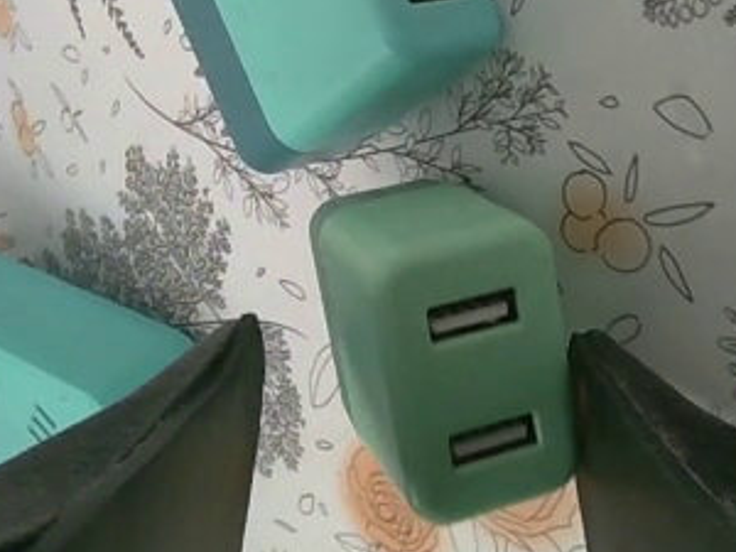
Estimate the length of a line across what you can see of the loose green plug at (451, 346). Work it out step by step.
Physical span ≈ 5.0 cm
Opposite edges: (418, 183), (484, 510)
Apparent span = sqrt((484 - 418)^2 + (510 - 183)^2) = 334 px
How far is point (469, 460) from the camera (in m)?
0.137
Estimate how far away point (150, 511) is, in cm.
8.9
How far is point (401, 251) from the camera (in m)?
0.130
